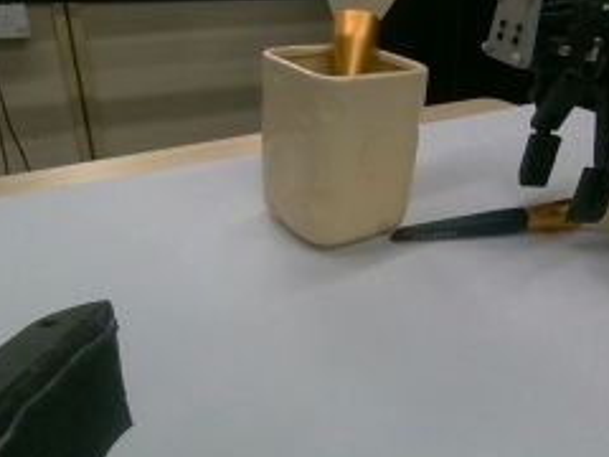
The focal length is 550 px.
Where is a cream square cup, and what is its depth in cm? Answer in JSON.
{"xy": [338, 120], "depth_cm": 30.3}
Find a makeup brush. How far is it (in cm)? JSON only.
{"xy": [356, 41], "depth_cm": 34.6}
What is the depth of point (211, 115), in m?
1.63
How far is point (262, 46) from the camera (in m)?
1.63
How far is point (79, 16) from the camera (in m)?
1.31
